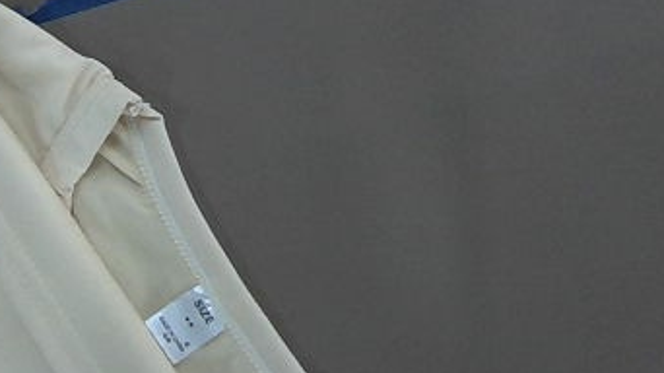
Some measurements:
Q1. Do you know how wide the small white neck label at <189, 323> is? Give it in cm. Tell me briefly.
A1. The width of the small white neck label at <189, 323> is 2.6 centimeters.

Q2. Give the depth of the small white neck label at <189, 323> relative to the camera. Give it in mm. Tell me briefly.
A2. In camera coordinates, the small white neck label at <189, 323> has a depth of 352 millimeters.

